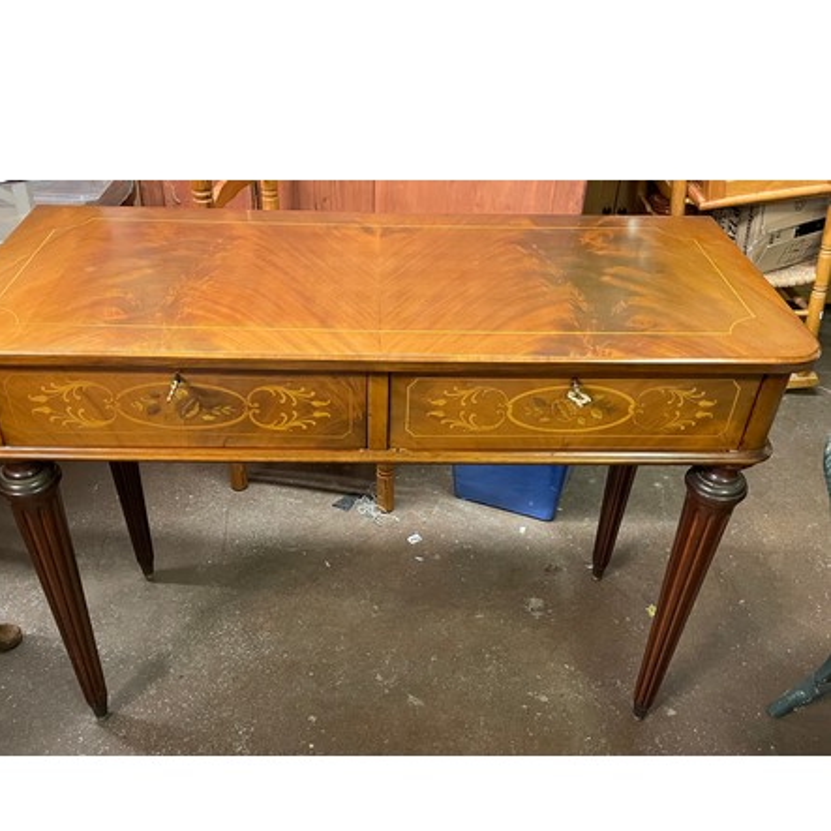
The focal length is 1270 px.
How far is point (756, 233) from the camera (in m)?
2.917
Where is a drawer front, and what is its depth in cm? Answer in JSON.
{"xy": [179, 409], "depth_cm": 177.0}
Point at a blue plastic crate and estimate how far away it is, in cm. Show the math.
Location: (513, 488)
Opposite edges: (454, 481), (559, 492)
Span in pixels = √((559 − 454)² + (492 − 481)²) = 106 px
Real span ≈ 21.5 cm
Depth = focal length × real span ÷ span in pixels = 1270 × 21.5 ÷ 106 = 257.6 cm
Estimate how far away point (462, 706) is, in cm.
218.2
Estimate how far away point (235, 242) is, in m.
1.959
